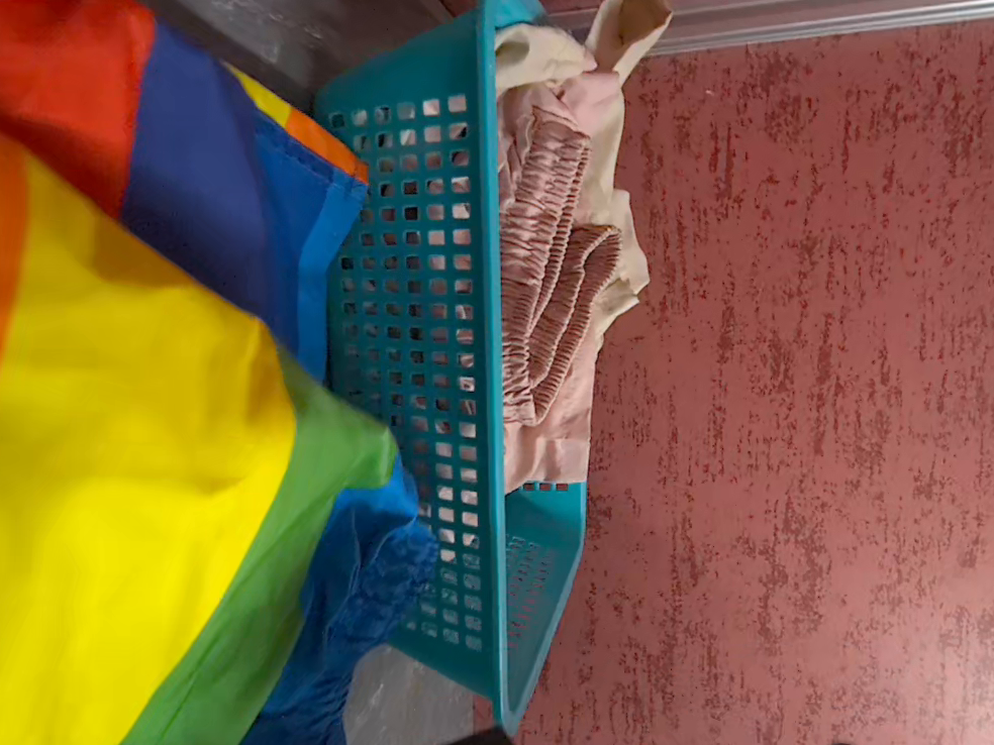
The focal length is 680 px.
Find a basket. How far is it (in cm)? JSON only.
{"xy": [415, 275], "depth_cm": 32.3}
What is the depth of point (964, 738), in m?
0.596
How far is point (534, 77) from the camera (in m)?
0.361
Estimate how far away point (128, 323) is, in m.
0.143
